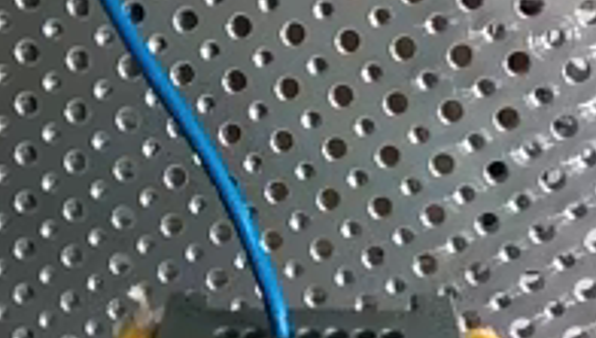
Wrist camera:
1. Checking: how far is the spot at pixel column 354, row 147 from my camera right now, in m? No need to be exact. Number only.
0.33
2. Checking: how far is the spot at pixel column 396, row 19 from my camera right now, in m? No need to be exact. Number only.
0.32
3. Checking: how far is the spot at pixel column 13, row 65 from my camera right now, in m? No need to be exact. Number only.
0.34
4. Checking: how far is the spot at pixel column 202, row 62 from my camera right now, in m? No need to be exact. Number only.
0.33
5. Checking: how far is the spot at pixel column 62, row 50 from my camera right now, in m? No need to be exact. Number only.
0.34
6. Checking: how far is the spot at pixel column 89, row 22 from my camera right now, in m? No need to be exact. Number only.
0.33
